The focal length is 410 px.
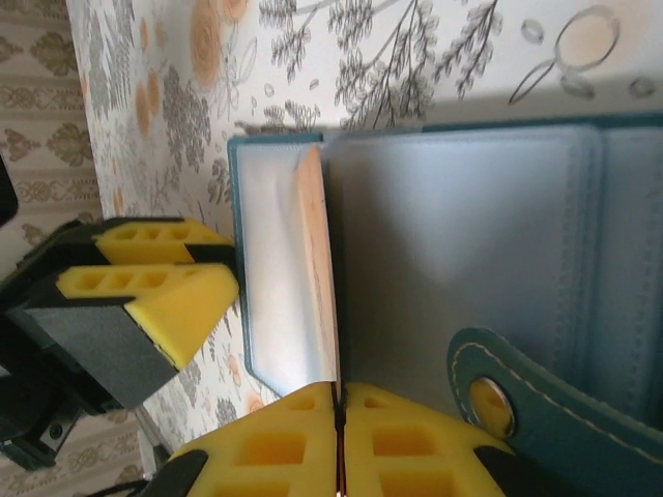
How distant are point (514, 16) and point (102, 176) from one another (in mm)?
600

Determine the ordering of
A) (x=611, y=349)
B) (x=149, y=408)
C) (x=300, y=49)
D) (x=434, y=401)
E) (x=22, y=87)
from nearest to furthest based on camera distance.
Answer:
(x=611, y=349) < (x=434, y=401) < (x=300, y=49) < (x=149, y=408) < (x=22, y=87)

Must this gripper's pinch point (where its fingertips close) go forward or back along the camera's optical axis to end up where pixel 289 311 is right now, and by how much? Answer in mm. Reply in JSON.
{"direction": "forward", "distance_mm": 50}

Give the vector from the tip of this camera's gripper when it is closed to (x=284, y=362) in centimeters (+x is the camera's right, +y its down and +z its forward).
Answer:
(-2.0, 0.8, 6.0)

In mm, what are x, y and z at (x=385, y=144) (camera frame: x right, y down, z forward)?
(12, -25, 97)

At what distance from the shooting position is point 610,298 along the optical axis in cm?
6.3

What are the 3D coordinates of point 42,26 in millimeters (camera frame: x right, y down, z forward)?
(-452, -344, 620)

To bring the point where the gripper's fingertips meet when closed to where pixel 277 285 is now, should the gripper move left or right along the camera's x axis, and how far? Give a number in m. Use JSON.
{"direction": "left", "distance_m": 0.022}

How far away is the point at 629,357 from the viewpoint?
62mm

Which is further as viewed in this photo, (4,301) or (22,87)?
(22,87)

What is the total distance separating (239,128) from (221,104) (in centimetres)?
2.3

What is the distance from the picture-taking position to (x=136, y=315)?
141 mm

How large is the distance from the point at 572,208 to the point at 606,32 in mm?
27

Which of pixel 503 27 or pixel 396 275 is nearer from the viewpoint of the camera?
pixel 503 27

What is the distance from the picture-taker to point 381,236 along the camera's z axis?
103 millimetres

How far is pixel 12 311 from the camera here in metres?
0.146

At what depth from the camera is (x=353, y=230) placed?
0.370ft

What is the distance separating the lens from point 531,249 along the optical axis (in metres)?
0.071

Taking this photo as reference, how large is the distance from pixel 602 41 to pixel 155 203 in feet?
1.023

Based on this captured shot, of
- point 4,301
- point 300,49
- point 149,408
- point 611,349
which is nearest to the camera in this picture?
point 611,349

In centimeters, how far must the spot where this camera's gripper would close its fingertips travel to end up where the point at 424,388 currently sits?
2.2

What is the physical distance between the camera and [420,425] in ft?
0.229

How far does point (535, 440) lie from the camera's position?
6.1 cm

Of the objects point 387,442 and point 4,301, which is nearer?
point 387,442

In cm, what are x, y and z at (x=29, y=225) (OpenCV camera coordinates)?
(-45.8, -3.5, 60.1)

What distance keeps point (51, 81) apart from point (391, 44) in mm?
727

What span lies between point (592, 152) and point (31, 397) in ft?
0.637
